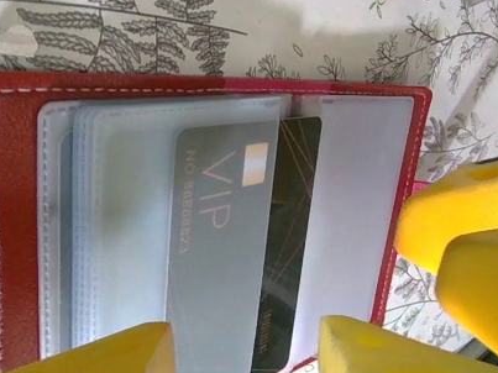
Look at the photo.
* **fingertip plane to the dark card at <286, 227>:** 50 millimetres
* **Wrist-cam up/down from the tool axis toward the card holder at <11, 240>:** Up
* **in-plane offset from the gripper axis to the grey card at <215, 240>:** 7 millimetres to the left / 3 millimetres up
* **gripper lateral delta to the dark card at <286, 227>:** 12 millimetres to the right
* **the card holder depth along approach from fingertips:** 6 millimetres
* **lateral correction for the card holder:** Left
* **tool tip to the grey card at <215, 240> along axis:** 31 millimetres
